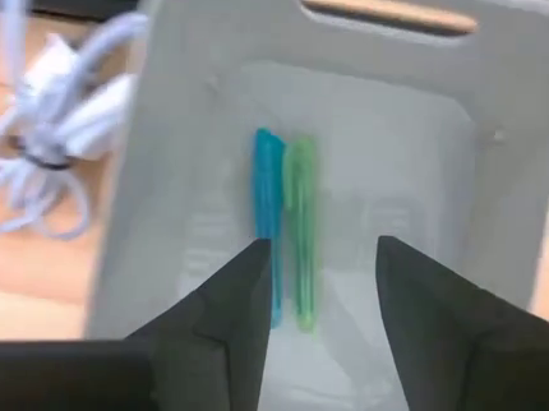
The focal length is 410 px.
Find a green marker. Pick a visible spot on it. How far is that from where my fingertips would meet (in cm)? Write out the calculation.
Where the fingertips would meet: at (327, 253), depth ≈ 10.9 cm
Green marker: at (300, 151), depth ≈ 19.2 cm
Ahead = object depth - fingertip depth = 19.2 - 10.9 = 8.3 cm
Right of the fingertips ≈ -0.4 cm
Down from the fingertips ≈ -3.4 cm
Distance = √(ahead² + right² + down²) = √(8.3² + (-0.4)² + (-3.4)²) = 9.0 cm
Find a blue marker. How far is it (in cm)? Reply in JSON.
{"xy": [270, 147], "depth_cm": 18.9}
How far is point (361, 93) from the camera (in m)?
0.192
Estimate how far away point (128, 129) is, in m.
0.116
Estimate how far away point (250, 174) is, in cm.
19.3
